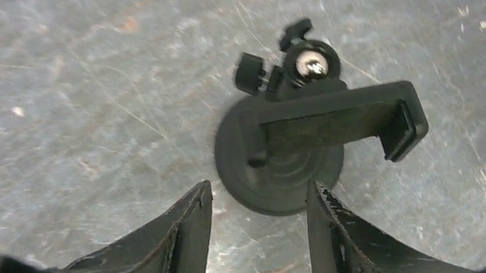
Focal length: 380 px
Seen from the wrist camera, the phone stand at pixel (280, 138) is offset from the fingertips by 0.9 cm right.
In the gripper's forward direction, the gap from the tips to the phone stand at pixel (280, 138) measures 2.0 cm.
